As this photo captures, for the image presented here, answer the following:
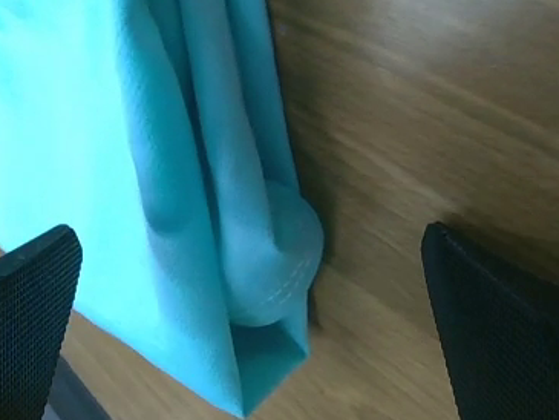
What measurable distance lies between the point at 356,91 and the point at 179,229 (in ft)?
0.186

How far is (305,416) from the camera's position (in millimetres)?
243

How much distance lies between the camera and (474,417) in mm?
118

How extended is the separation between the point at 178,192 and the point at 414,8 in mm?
71

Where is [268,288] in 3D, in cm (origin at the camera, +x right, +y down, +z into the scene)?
(-0.3, 2.1, 16.3)

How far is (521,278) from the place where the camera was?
107 mm

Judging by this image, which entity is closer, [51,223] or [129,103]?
[129,103]

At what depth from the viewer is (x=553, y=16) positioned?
0.108 meters

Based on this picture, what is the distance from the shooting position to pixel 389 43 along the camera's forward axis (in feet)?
0.446

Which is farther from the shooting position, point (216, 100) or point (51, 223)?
point (51, 223)

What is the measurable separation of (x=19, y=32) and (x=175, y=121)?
4.00 inches

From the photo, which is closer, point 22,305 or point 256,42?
point 22,305

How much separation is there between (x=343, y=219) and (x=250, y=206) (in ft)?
0.110

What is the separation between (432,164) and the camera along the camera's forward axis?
0.471 feet

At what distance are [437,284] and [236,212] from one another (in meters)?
0.052

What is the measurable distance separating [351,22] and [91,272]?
12.6 centimetres

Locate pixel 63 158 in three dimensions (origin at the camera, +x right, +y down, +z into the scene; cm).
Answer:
(-7.8, -1.9, 21.6)

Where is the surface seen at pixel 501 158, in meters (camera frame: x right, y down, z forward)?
(0.048, -0.011, 0.130)

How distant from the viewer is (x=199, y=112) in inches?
5.97

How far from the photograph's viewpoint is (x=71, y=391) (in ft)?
1.688

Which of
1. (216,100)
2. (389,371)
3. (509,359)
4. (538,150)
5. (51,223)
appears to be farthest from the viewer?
(51,223)

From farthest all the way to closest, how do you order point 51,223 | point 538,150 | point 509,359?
point 51,223
point 538,150
point 509,359

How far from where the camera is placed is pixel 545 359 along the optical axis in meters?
0.085
